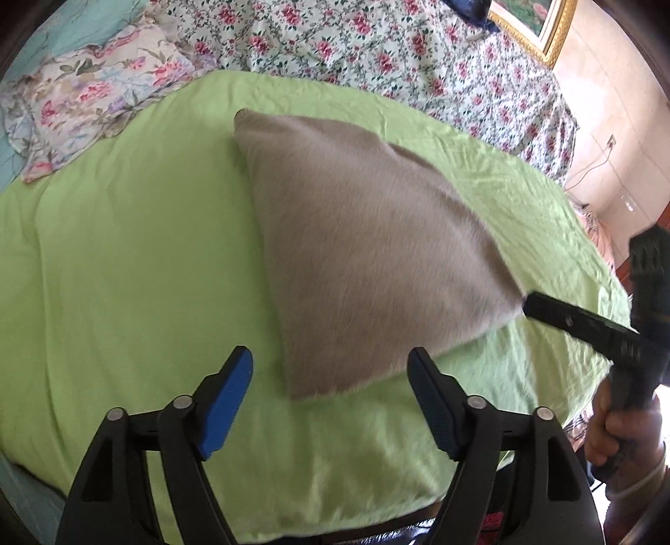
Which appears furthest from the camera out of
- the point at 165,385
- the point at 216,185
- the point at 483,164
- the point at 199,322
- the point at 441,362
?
the point at 483,164

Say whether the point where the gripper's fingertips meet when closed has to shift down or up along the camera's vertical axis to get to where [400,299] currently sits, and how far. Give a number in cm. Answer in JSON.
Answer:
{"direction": "up", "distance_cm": 2.3}

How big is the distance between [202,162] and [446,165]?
0.461 metres

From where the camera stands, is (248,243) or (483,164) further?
(483,164)

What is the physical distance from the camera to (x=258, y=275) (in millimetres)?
209

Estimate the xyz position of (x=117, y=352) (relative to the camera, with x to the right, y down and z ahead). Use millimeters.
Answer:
(-157, 52, 137)

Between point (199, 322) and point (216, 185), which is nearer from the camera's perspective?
point (199, 322)

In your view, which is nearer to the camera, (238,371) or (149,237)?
(238,371)

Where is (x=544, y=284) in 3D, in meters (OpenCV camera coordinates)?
(0.366, 0.004, 0.332)

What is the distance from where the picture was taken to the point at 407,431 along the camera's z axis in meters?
0.170

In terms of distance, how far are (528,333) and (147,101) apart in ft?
2.508

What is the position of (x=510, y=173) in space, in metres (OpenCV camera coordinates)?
(0.518, -0.310, 0.565)

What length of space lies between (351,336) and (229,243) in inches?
5.55

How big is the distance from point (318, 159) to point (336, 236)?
99 millimetres

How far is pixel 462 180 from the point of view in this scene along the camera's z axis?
45.7 cm

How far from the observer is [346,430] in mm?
159

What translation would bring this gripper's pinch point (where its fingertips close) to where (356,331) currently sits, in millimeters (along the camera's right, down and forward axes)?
(16, -5, 23)

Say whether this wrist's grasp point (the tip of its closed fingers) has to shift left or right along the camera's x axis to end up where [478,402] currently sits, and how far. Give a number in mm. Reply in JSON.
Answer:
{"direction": "right", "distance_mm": 49}

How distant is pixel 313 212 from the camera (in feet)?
0.587

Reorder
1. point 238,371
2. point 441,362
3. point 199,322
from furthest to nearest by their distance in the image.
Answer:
point 441,362, point 199,322, point 238,371

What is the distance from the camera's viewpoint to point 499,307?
0.212 metres

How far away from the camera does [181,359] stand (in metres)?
0.154

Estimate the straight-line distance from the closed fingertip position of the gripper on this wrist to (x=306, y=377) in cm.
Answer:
2.8

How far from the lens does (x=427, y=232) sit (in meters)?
0.220

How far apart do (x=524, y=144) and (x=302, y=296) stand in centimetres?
104.0

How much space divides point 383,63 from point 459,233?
53.9 cm

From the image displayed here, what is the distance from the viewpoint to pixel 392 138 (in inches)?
17.20
